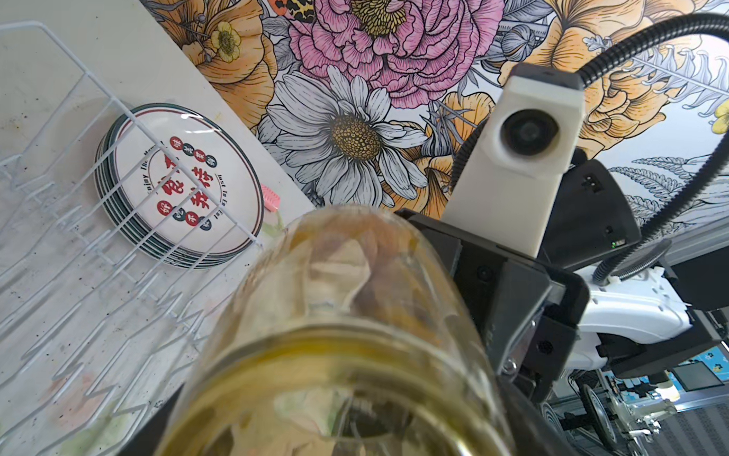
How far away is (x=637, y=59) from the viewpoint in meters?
0.556

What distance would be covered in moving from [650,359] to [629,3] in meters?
0.456

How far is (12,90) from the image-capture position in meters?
0.333

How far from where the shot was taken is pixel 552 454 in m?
0.066

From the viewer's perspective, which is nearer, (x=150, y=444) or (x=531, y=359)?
(x=150, y=444)

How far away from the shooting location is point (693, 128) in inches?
23.69

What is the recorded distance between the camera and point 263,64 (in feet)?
2.071

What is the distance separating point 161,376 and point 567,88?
397mm

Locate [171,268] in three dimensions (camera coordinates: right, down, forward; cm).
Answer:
(-22.2, 4.2, 40.1)

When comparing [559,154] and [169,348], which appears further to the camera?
[169,348]

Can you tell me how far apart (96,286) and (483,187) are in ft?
1.162

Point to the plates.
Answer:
[185,184]

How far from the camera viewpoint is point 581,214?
0.229 m

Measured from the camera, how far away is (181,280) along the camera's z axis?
40.7cm

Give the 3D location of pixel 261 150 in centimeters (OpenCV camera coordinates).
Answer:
(-19.1, -13.4, 63.5)

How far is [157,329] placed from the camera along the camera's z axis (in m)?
0.365

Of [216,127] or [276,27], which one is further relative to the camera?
[276,27]

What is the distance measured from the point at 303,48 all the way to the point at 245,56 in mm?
113
